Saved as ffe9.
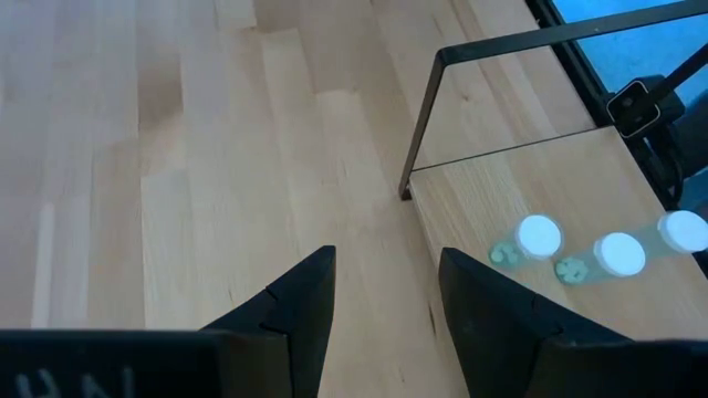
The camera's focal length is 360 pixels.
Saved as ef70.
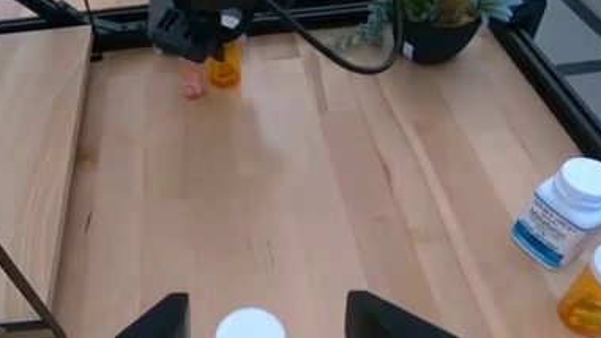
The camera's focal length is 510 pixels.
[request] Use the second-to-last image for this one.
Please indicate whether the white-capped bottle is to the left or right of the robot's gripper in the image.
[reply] right
